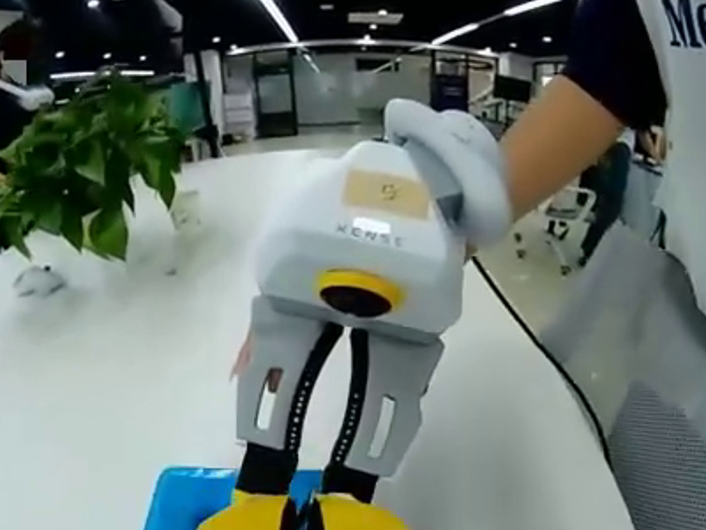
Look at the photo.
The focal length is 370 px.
The potted plant at (71,168) has a depth from the camera of 35.0 cm.
Of the spot at (25,143) and the spot at (64,458), the one farther from the camera is the spot at (25,143).
By my estimate, the spot at (315,53) is 576.5 cm from the camera.
By my estimate, the spot at (270,527) is 7.8 cm from the camera.
When the spot at (405,66) and the spot at (429,523) are compared by camera distance, the farther is the spot at (405,66).
In this image, the depth of the spot at (396,46) is roughly 573.3 cm.
The spot at (25,143) and the spot at (270,527) sit about 60.4 cm from each other.
The real-world distance between the spot at (405,66) and the potted plant at (71,168) is approximately 662.1 cm.
